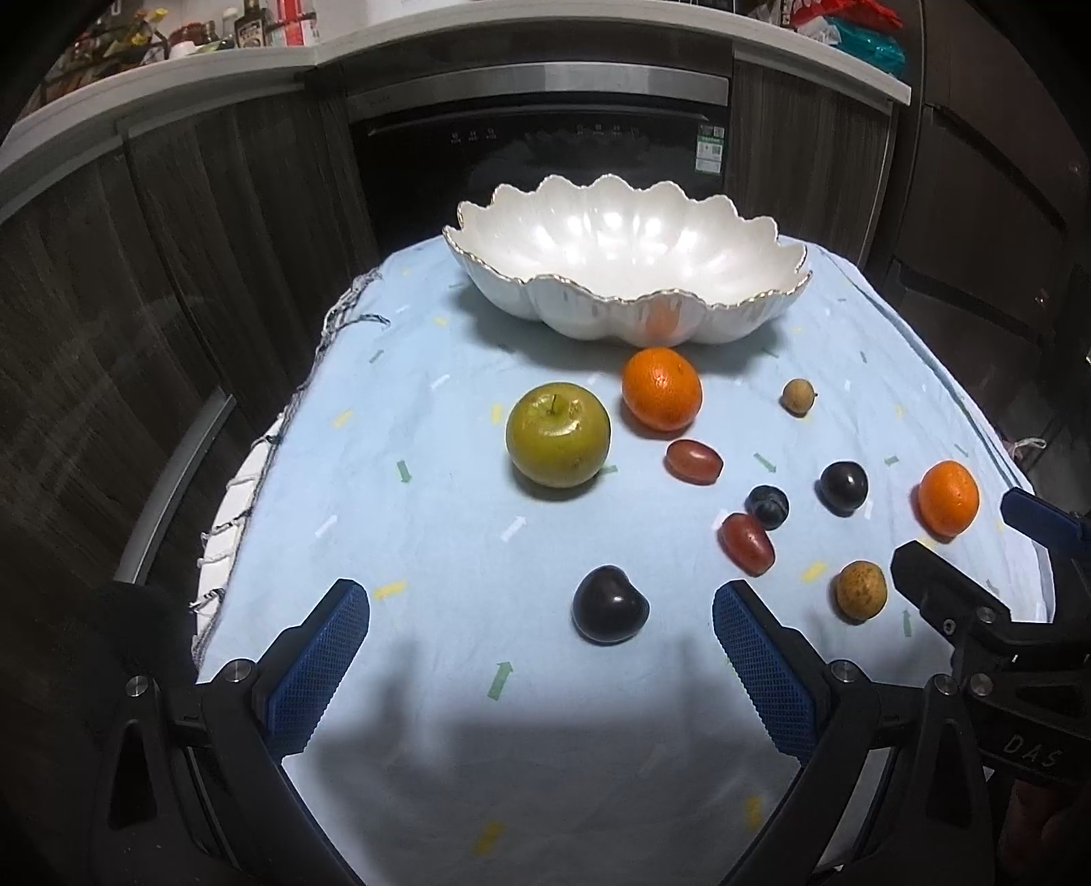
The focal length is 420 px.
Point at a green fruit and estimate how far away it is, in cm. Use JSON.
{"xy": [558, 429], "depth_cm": 17.3}
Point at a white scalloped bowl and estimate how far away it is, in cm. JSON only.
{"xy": [604, 260], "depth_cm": 35.0}
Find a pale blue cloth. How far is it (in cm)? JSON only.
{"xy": [631, 761], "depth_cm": 11.8}
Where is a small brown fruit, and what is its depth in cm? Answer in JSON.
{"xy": [861, 583], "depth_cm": 13.3}
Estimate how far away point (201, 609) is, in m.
0.159
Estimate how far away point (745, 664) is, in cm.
8.6
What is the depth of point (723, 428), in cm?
22.0
